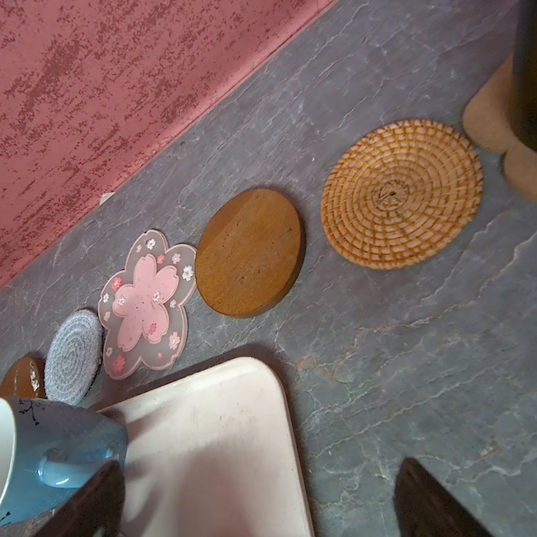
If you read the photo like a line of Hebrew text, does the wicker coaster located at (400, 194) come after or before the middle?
before
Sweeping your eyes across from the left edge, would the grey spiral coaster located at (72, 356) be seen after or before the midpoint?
before
